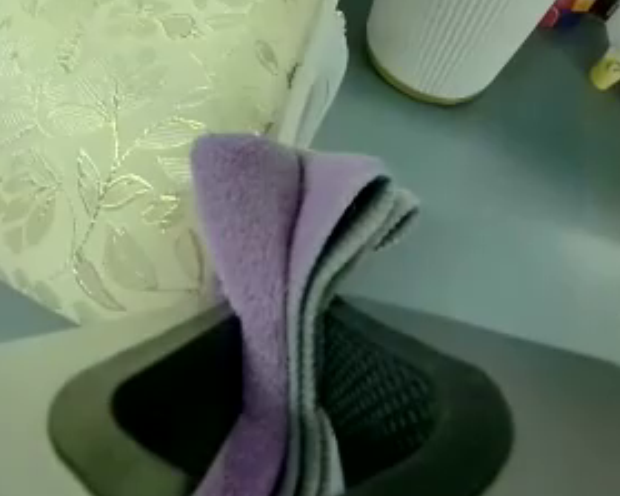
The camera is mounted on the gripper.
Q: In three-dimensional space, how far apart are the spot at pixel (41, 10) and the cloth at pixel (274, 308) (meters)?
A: 0.195 m
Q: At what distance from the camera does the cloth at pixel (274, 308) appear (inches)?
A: 3.8 in
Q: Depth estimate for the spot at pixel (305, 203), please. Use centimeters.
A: 10.0 cm
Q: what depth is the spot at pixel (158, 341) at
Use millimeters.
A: 78 mm
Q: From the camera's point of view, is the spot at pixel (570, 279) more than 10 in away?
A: yes
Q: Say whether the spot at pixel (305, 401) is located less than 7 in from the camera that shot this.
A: yes
